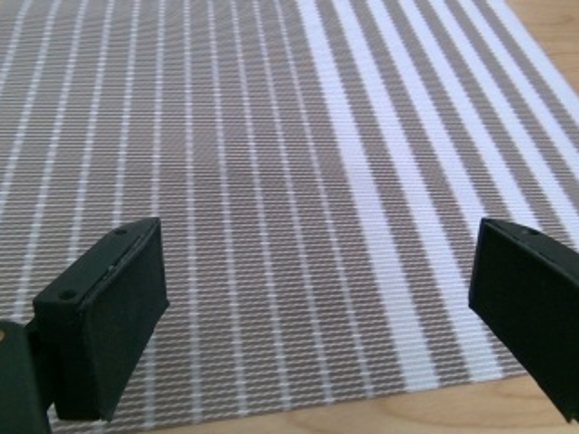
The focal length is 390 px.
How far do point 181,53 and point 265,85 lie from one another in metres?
0.045

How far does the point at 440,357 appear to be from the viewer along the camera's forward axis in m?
0.129

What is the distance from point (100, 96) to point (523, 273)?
16.8 centimetres

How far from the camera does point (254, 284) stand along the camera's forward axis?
0.434ft

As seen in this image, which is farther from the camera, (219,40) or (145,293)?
(219,40)

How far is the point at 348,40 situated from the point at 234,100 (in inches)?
3.22

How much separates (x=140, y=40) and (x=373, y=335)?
0.172 metres

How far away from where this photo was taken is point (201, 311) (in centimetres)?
12.5

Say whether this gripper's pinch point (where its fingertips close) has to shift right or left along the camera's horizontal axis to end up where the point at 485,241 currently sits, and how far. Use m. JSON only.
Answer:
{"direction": "right", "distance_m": 0.037}

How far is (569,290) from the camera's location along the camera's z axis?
0.068 meters

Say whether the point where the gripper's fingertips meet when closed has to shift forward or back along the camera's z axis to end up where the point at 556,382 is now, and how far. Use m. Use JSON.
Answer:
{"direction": "back", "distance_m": 0.041}

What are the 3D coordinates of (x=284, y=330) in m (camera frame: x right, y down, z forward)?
(-0.002, 0.036, 0.126)

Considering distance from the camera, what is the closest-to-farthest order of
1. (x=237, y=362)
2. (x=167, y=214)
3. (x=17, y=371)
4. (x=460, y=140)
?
(x=17, y=371) < (x=237, y=362) < (x=167, y=214) < (x=460, y=140)

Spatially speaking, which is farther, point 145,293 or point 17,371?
point 145,293

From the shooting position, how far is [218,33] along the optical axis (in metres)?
0.202

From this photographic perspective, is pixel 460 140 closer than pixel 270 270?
No

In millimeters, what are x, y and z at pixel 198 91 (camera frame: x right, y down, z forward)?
(-42, -57, 177)

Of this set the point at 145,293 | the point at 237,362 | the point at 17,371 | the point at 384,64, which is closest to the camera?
the point at 17,371

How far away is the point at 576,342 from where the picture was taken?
0.221ft

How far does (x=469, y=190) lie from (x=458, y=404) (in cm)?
8.8

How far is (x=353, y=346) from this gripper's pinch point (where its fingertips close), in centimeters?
4.0

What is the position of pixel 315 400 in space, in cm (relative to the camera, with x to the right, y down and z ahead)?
(0.8, 5.4, 11.6)

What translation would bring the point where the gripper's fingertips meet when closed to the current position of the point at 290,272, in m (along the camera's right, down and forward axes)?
(-0.008, 0.013, 0.024)

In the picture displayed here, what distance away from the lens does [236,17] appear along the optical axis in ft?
0.692

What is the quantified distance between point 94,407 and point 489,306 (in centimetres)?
8.3

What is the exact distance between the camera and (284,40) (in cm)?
20.7

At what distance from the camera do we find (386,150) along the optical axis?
17.5cm
